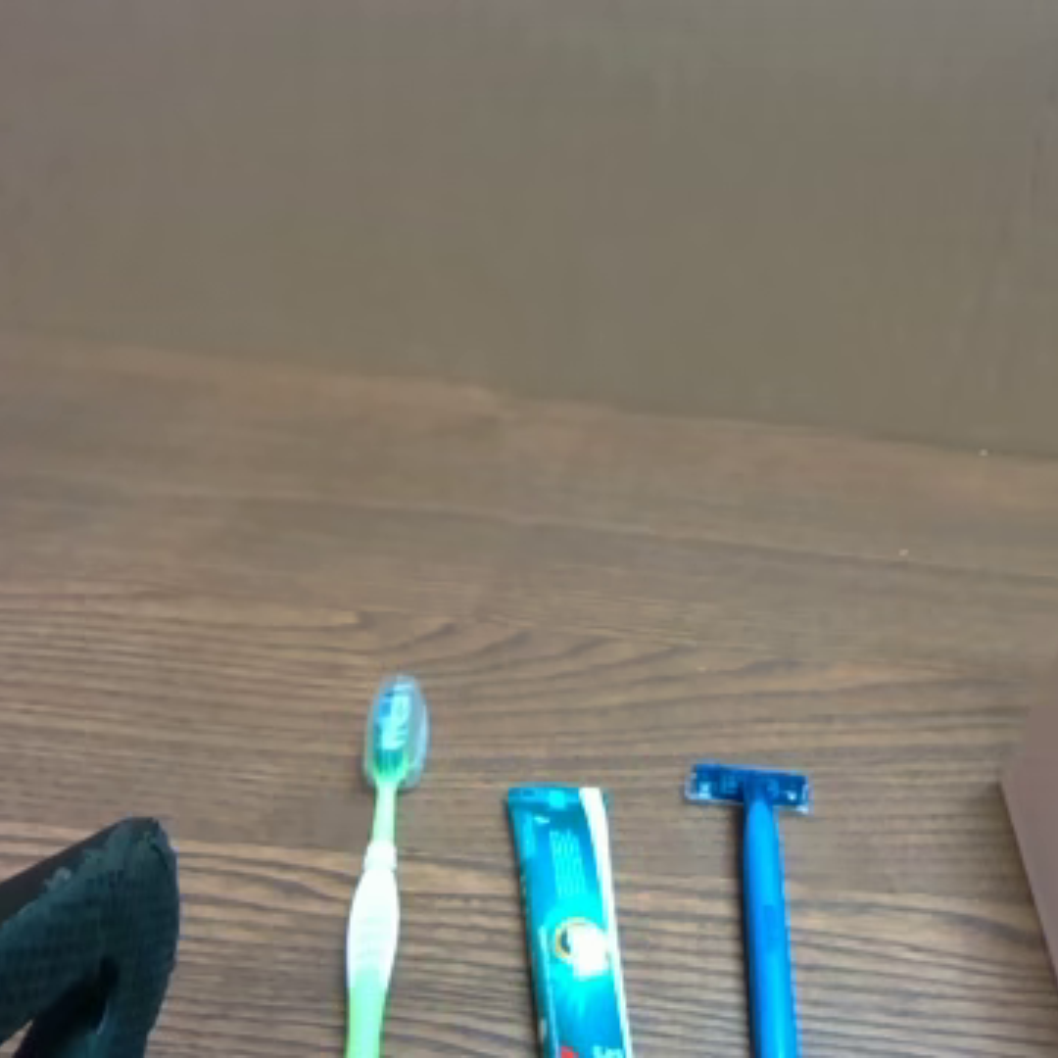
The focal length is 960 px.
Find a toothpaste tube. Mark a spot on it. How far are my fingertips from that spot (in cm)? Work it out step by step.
Where the fingertips would meet: pixel (643, 869), depth ~ 9.5 cm
Toothpaste tube: pixel (562, 824), depth ~ 30.1 cm
Ahead = object depth - fingertip depth = 30.1 - 9.5 = 20.6 cm
Right of the fingertips ~ -2.8 cm
Down from the fingertips ~ 5.8 cm
Total distance = sqrt(ahead**2 + right**2 + down**2) = sqrt(20.6**2 + (-2.8)**2 + 5.8**2) = 21.6 cm
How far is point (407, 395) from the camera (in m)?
0.585
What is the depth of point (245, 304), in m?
0.576
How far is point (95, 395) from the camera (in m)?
0.527
